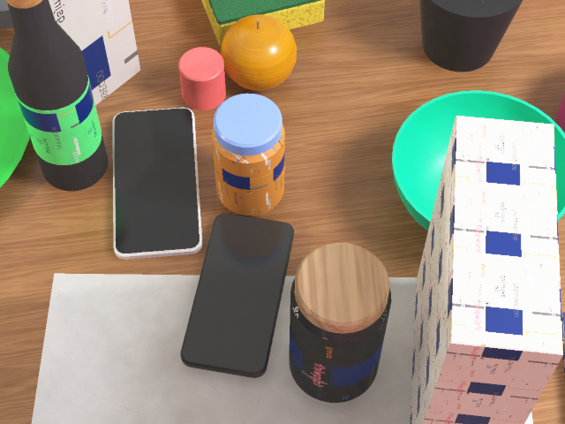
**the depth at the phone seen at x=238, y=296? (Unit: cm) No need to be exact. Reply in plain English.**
Relative to the camera, the phone seen at x=238, y=296 sits at a depth of 83 centimetres.

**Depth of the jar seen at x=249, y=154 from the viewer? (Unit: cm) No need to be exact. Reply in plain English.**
In camera coordinates, the jar seen at x=249, y=154 has a depth of 81 centimetres.

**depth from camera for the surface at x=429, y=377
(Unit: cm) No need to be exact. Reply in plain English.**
From the lens, the surface at x=429, y=377 is about 66 centimetres away.

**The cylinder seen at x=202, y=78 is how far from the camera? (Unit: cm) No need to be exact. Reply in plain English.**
The image puts the cylinder seen at x=202, y=78 at a depth of 91 centimetres.

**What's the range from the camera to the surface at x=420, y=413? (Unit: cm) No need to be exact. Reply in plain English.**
The surface at x=420, y=413 is at a depth of 70 centimetres.

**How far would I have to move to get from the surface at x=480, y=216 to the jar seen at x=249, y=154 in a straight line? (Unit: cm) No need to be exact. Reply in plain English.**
distance from the surface at x=480, y=216 to the jar seen at x=249, y=154 is roughly 24 centimetres

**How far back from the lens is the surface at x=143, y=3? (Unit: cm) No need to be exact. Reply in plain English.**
Seen from the camera, the surface at x=143, y=3 lies at a depth of 102 centimetres.

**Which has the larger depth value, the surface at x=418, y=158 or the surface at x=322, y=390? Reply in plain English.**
Between the surface at x=418, y=158 and the surface at x=322, y=390, the object deeper in the scene is the surface at x=418, y=158.

